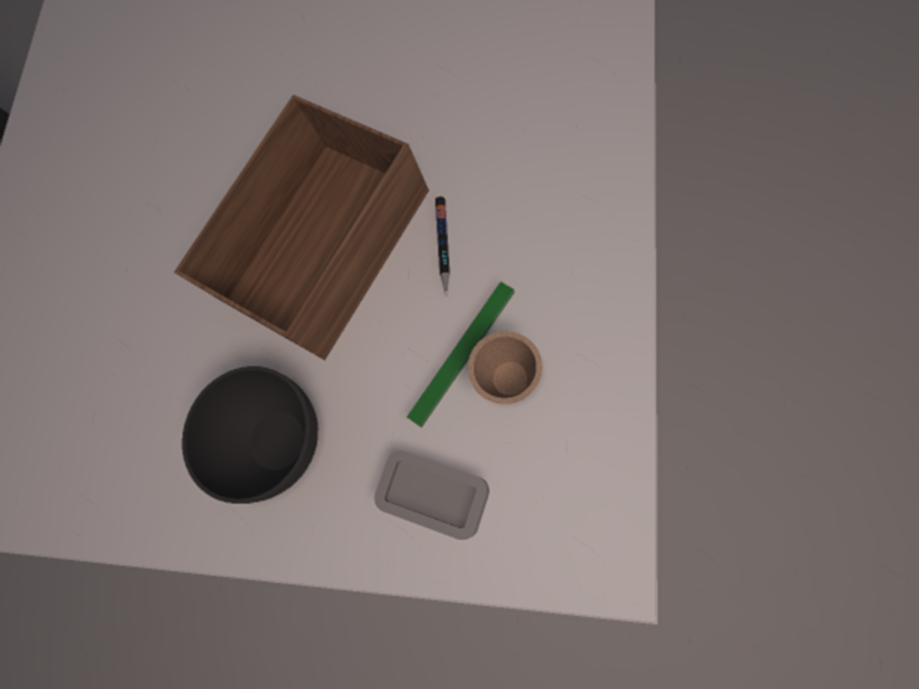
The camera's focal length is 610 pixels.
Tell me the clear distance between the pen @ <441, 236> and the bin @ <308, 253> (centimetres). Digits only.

1.3

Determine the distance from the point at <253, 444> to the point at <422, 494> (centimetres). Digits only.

17.1

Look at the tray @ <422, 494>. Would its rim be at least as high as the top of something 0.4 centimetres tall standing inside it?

yes

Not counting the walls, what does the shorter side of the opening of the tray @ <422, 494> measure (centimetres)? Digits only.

3.5

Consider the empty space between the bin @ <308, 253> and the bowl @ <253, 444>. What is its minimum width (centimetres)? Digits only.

2.8

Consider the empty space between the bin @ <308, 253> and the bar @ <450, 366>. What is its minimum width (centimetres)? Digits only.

10.2

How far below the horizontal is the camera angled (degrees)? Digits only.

72

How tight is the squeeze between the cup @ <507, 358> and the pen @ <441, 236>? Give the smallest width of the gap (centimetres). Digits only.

7.5

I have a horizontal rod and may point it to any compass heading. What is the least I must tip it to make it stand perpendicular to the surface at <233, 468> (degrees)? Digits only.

36

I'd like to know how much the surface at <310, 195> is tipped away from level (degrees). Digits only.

0

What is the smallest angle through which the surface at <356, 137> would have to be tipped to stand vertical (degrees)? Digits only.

0

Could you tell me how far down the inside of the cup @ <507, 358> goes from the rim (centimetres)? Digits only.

4.5

